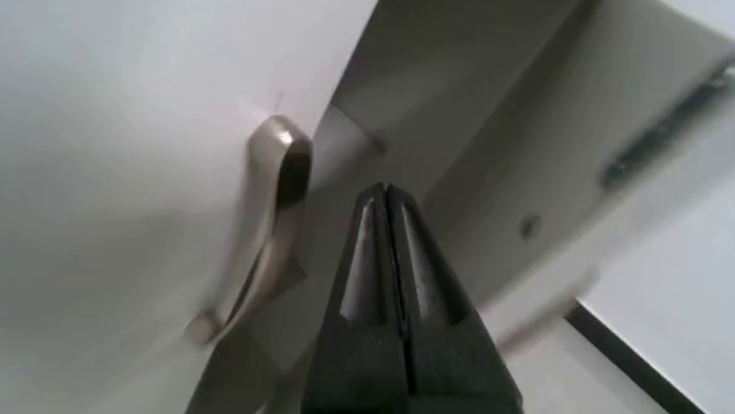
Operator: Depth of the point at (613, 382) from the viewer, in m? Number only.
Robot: 1.068
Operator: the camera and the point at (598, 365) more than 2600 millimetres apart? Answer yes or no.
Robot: No.
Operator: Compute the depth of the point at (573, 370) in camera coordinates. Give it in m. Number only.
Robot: 1.066
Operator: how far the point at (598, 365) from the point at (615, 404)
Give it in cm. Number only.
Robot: 10.5
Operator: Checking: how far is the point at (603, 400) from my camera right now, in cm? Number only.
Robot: 107.2
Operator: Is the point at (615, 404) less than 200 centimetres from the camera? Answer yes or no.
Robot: Yes.
